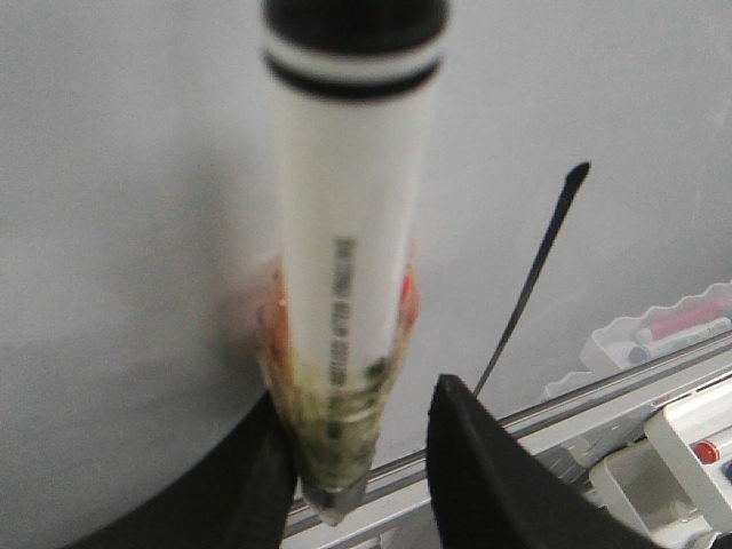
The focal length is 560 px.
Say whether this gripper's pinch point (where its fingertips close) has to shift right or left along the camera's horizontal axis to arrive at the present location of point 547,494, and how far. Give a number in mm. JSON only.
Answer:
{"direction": "right", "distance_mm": 24}

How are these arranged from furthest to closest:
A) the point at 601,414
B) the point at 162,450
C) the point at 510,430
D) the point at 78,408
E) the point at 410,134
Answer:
the point at 601,414, the point at 510,430, the point at 162,450, the point at 78,408, the point at 410,134

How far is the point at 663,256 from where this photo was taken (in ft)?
0.494

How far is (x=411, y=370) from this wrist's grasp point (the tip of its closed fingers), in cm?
2.6

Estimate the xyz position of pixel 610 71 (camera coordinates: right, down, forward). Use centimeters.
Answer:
(3.7, -2.7, 8.6)

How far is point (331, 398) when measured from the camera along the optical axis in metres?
0.078

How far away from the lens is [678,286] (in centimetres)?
17.5

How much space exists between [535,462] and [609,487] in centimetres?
44.3

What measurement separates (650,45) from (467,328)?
2.82 inches

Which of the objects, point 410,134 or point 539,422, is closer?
point 410,134

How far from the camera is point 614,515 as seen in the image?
0.456 metres

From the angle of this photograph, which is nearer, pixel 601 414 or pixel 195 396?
pixel 195 396

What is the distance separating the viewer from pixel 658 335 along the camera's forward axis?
0.208 metres

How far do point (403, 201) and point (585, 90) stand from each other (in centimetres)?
4.0

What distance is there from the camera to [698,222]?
0.470 ft

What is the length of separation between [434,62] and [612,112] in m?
0.044

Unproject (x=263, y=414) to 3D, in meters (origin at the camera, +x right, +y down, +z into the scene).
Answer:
(-0.017, 0.026, 0.092)

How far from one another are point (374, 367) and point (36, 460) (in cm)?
6.7

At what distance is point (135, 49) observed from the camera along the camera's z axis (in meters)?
0.053

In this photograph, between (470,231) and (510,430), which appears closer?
(470,231)

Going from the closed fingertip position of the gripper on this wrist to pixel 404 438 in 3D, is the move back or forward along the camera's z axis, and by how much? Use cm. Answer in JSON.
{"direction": "forward", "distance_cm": 6.3}

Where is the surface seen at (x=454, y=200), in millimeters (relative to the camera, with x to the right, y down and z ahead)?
(14, -8, 92)

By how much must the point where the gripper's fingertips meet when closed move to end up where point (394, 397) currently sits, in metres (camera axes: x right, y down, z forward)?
(0.008, 0.005, 0.032)

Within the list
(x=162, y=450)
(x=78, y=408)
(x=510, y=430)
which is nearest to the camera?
(x=78, y=408)

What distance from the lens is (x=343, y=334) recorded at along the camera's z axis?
68 millimetres

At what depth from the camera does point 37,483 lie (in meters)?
0.105

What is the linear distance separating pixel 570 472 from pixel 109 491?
0.396 meters
